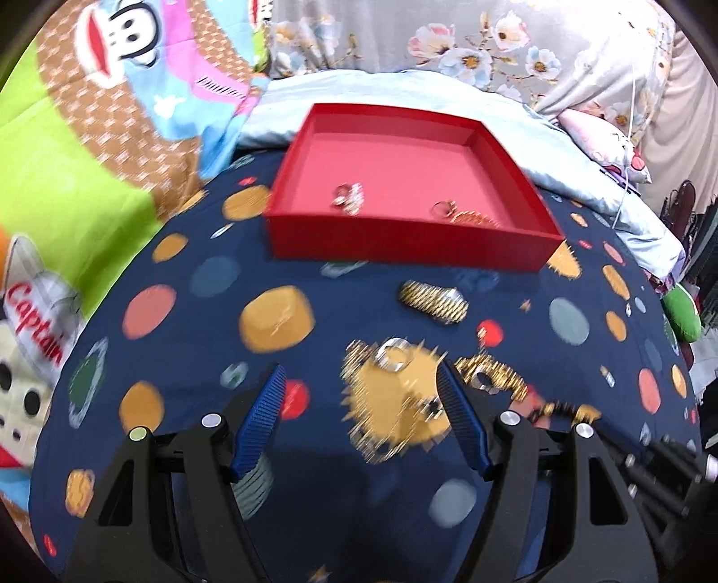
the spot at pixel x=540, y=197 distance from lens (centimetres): 21.3
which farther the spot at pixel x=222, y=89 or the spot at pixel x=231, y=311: spot at pixel x=222, y=89
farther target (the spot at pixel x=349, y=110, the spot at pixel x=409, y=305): spot at pixel x=349, y=110
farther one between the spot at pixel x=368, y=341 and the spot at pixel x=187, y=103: spot at pixel x=187, y=103
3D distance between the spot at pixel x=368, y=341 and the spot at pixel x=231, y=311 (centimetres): 9.4
